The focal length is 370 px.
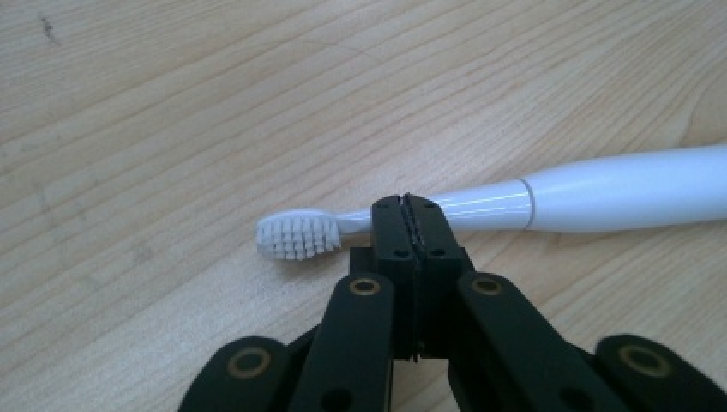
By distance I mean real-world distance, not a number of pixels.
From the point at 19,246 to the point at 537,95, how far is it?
18.8cm

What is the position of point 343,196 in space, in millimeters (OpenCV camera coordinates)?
(-7, -3, 128)

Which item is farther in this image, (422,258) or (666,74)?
(666,74)

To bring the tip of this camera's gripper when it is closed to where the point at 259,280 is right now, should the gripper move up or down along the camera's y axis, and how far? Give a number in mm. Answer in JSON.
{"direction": "down", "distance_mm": 21}

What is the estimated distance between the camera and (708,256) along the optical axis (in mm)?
129

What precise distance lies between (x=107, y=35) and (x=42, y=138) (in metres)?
0.05

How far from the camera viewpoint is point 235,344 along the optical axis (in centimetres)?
6.0

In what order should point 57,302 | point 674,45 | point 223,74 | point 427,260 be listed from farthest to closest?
point 674,45, point 223,74, point 57,302, point 427,260

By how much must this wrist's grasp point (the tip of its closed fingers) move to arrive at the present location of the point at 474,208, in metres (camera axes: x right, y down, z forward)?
(0.025, -0.001, 0.006)

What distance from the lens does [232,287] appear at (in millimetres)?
115

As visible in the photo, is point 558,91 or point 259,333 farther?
point 558,91

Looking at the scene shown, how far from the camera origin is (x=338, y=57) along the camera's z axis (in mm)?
148

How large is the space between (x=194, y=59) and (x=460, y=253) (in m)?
0.13

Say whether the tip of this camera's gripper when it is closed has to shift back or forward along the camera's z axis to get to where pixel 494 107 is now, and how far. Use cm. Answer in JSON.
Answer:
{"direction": "forward", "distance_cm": 3.3}

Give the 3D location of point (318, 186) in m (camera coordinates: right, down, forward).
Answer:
(-0.016, -0.007, 0.128)

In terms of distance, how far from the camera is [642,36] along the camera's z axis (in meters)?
0.16

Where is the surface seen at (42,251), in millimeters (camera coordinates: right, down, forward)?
(-100, 14, 115)

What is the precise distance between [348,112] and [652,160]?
0.348ft

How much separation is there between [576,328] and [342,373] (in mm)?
98

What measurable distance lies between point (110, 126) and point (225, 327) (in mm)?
83

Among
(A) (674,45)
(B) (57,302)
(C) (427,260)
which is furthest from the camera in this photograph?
(A) (674,45)

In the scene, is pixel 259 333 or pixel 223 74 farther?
pixel 223 74

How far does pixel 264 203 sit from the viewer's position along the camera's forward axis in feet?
0.41

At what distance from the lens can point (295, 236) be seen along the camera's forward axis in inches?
4.42

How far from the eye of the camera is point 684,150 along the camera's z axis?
0.422ft

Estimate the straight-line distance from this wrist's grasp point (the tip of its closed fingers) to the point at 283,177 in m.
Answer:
0.04

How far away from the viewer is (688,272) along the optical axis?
0.13 metres
